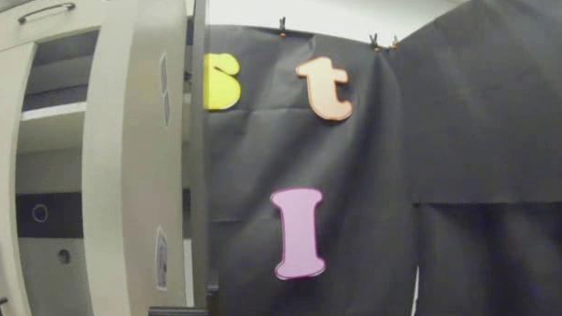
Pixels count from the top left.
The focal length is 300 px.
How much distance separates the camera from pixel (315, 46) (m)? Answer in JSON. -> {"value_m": 1.124}
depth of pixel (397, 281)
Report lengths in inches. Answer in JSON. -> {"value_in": 37.3}
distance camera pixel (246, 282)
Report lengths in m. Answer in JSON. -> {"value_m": 0.853}
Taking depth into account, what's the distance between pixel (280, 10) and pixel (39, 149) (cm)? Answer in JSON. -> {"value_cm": 110.2}
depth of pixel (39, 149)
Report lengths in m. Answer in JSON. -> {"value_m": 0.508}
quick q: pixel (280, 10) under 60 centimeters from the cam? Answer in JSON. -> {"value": false}
